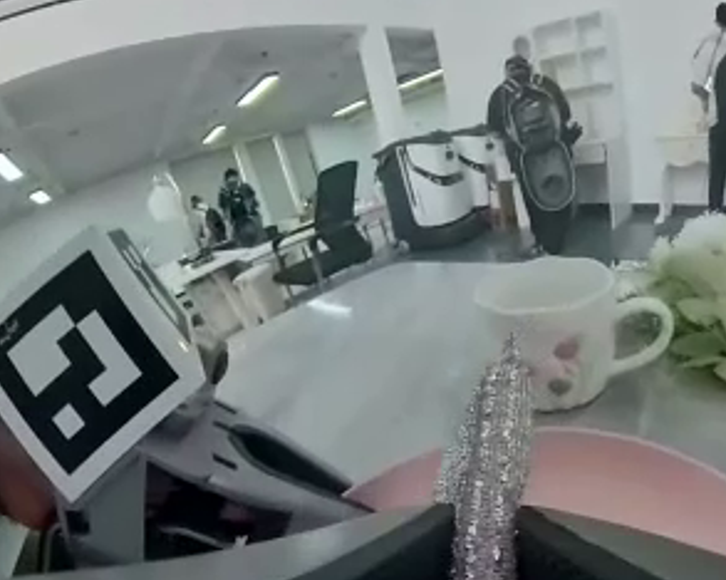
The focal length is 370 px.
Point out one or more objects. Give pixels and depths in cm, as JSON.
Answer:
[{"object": "scrubber", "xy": [486, 410], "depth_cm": 10.7}]

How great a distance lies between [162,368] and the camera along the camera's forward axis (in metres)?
0.119

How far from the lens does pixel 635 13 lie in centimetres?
221.0

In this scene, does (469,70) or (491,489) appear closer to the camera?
(491,489)

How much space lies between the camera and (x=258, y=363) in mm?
509

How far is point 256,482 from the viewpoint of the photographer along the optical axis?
148mm

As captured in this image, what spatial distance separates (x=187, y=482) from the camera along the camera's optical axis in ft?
0.442

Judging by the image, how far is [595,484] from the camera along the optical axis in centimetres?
15.2

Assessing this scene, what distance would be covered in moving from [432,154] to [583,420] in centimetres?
346.1

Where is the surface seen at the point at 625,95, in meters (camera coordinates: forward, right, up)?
(2.532, 2.107, 1.759)

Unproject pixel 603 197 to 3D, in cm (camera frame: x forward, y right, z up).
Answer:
(291.6, 211.4, 90.5)

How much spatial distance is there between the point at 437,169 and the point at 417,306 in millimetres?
3149

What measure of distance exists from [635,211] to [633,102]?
0.999m

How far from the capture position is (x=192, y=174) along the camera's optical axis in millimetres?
5095

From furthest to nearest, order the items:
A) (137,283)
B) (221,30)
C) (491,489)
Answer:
(221,30), (137,283), (491,489)

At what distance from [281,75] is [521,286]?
5.102 meters

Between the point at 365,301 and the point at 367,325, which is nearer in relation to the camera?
the point at 367,325

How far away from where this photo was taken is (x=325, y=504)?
0.162 m
